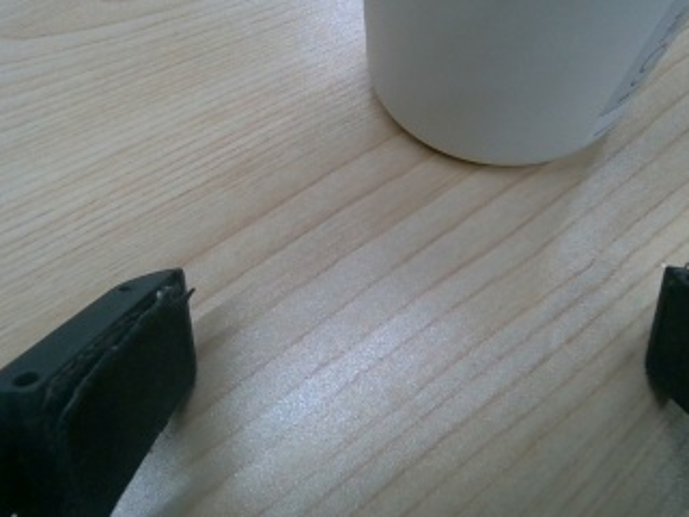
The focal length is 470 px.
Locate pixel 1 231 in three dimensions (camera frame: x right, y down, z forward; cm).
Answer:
(-8.3, -0.7, 11.7)

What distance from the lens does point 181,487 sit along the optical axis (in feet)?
0.290

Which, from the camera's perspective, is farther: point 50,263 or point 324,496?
point 50,263

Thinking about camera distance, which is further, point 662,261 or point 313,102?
point 313,102

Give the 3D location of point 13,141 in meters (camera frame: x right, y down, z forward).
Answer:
(-0.089, -0.032, 0.130)

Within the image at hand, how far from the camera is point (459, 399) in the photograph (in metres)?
0.092

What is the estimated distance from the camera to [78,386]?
2.23 inches

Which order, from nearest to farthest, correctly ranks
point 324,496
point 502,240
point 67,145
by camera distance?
point 324,496
point 502,240
point 67,145

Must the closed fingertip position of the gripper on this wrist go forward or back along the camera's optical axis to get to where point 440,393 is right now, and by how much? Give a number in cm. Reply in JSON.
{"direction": "back", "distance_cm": 1.9}

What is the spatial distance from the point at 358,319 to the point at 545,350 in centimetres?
4.0

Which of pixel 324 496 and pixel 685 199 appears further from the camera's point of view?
pixel 685 199

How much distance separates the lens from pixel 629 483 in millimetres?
83

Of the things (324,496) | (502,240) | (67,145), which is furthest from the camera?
(67,145)

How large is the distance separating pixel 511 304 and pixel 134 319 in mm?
74

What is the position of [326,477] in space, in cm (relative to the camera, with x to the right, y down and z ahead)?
(-0.3, 4.1, 8.7)

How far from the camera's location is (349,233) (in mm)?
111

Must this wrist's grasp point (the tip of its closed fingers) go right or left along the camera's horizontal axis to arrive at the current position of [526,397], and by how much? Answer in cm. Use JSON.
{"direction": "right", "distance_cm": 2.0}

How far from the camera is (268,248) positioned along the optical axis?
110 mm

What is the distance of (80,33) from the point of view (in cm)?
14.9

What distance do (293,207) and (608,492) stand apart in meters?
0.088

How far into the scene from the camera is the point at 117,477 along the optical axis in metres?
0.064

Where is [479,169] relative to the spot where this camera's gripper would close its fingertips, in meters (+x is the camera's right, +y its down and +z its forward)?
(0.018, -0.029, 0.005)

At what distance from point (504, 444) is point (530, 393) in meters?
0.012

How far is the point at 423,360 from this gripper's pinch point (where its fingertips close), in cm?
2.2

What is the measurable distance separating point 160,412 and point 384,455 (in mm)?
41

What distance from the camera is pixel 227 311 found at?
0.104 metres

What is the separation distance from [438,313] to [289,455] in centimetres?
4.2
